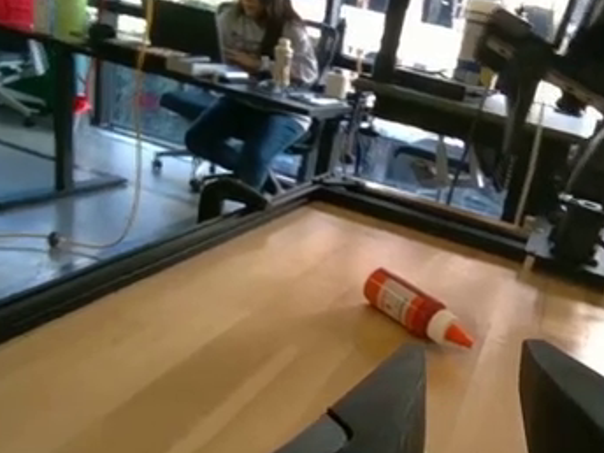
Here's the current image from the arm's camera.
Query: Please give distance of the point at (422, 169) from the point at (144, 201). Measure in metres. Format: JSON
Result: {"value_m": 1.35}
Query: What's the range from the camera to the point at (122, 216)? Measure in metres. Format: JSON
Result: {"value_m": 2.74}
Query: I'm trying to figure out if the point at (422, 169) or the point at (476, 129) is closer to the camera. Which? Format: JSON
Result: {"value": "point at (476, 129)"}
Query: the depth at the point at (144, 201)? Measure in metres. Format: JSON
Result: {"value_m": 2.93}
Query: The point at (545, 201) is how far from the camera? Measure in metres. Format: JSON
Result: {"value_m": 0.94}
